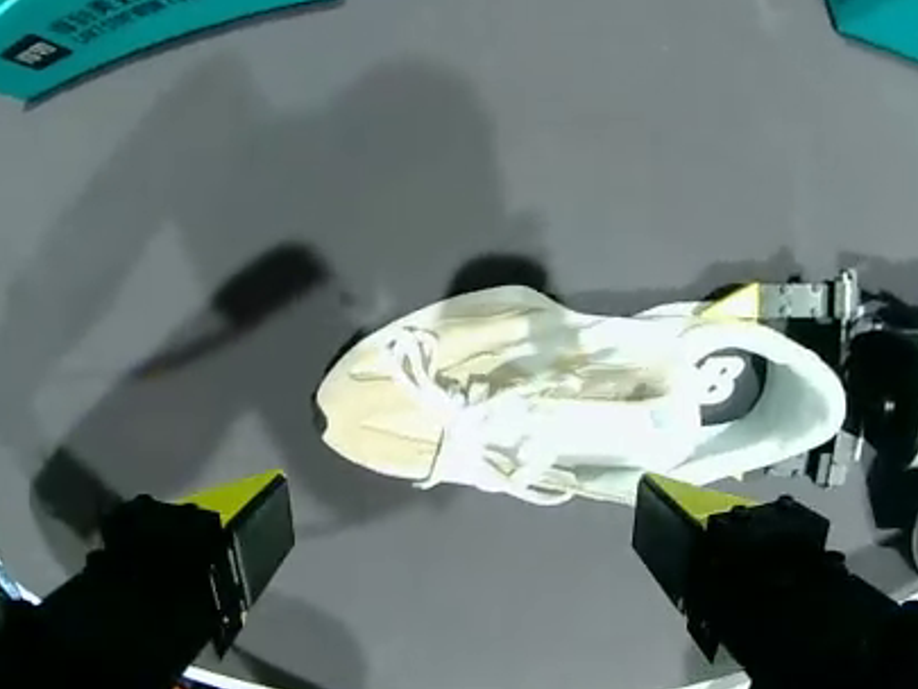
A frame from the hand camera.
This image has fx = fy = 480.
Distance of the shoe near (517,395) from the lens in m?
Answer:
0.216
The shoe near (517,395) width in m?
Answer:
0.093
